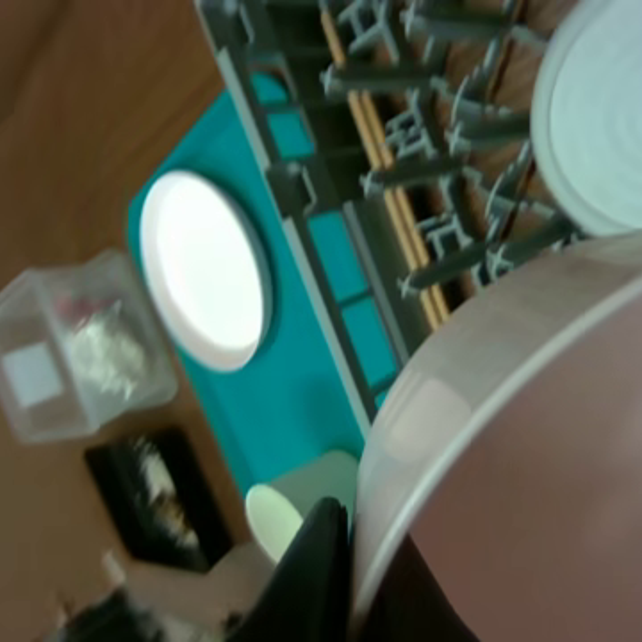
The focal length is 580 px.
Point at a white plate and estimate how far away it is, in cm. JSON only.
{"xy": [204, 255], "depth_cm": 54.1}
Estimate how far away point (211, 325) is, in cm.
56.9
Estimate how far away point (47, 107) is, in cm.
67.9
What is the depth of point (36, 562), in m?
1.021
